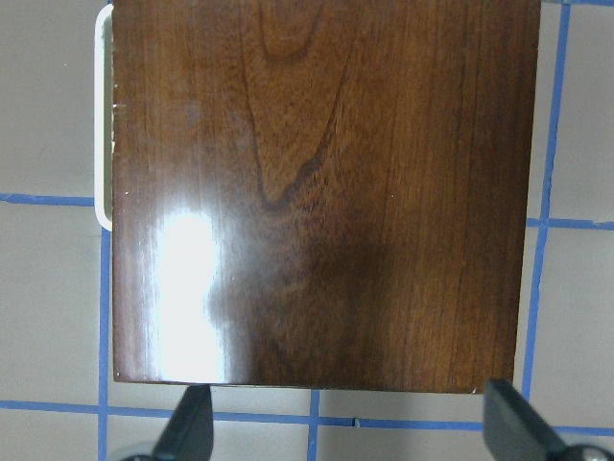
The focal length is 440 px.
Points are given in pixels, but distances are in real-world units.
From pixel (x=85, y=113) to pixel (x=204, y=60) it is 0.276 metres.
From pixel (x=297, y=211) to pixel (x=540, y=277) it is 0.353 metres.
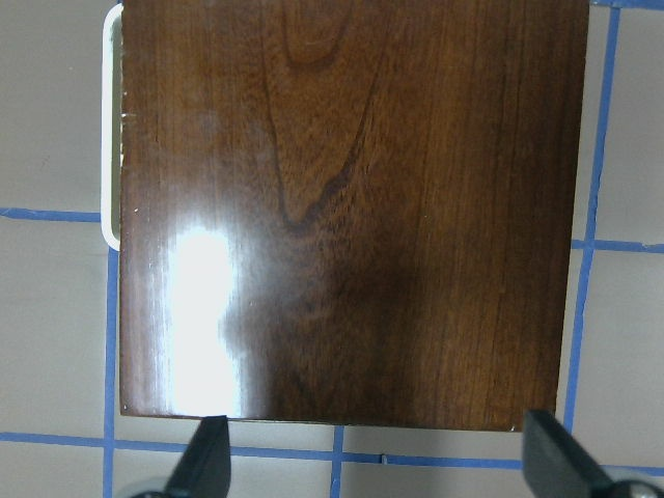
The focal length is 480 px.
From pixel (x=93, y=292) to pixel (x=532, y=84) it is 0.442 metres.
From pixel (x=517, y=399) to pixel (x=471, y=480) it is 0.277 metres.
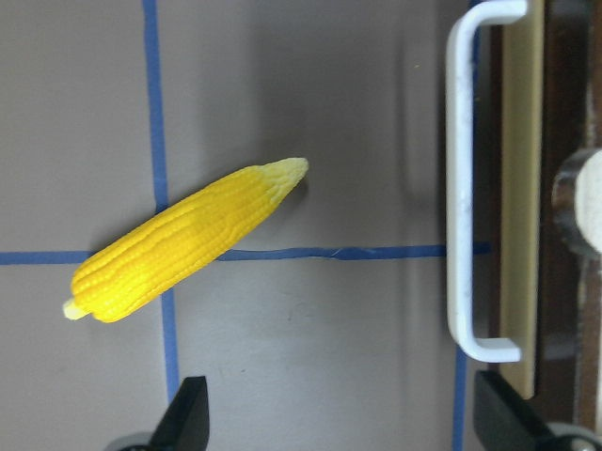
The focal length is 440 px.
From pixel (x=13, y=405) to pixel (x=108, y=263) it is 0.166 metres.
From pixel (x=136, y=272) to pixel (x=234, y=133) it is 0.123 metres.
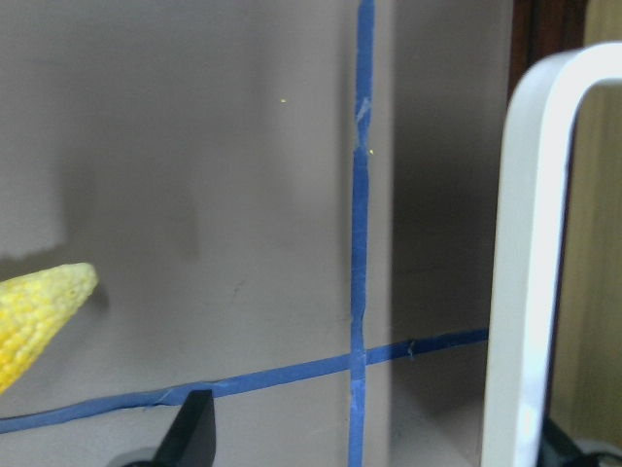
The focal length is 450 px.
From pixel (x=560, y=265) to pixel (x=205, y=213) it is 0.155 metres.
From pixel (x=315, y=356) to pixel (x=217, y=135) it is 0.133 metres.
